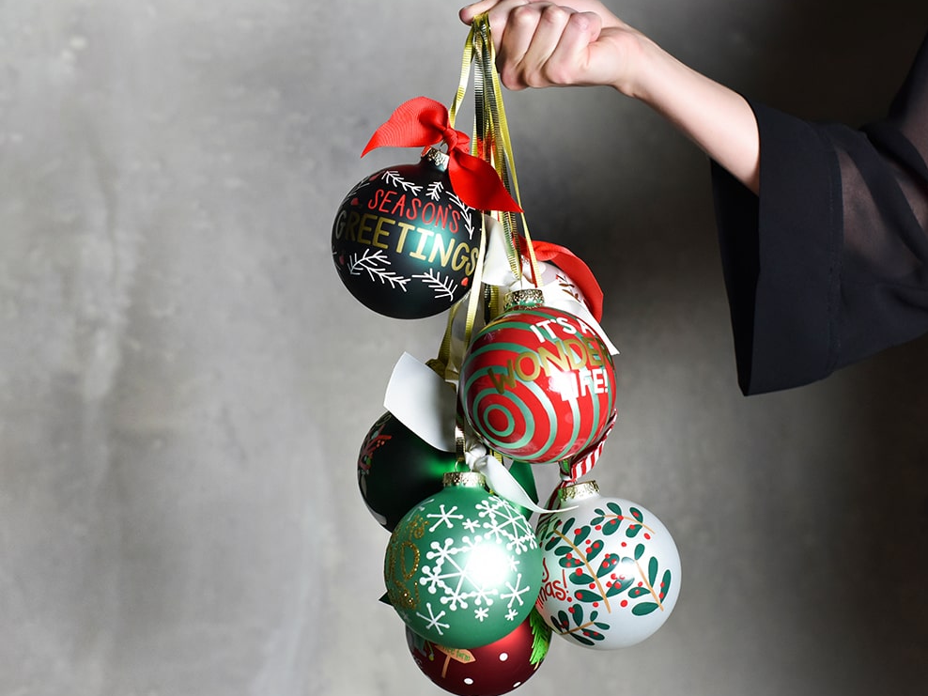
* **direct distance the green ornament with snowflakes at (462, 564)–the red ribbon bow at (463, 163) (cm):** 26
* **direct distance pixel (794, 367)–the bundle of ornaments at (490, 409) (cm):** 24
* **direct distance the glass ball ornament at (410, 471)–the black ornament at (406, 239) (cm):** 16
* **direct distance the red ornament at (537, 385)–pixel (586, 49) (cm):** 23
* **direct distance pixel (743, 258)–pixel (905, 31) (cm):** 39
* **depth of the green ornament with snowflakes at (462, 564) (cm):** 94
